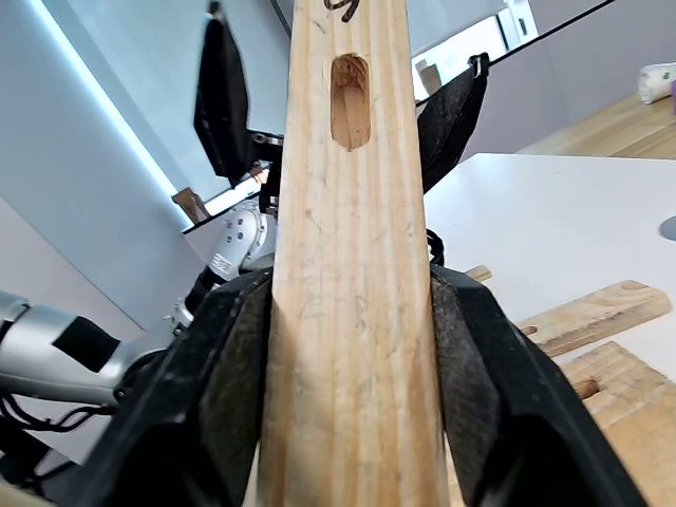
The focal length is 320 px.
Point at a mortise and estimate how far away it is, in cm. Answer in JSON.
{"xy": [351, 100], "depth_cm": 10.9}
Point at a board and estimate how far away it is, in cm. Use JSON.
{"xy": [351, 437], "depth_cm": 7.0}
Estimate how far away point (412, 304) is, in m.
0.080
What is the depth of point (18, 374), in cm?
28.0
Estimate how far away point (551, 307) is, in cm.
32.1
